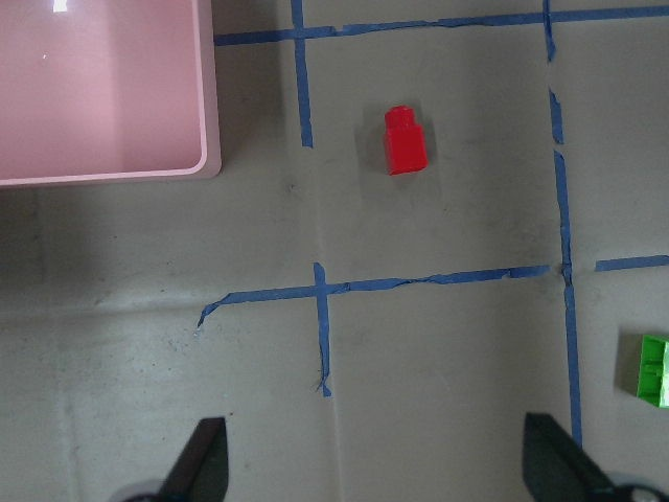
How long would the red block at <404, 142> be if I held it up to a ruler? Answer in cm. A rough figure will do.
6cm
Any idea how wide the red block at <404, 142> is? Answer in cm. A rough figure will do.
3cm
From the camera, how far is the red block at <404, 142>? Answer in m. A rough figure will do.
0.43m
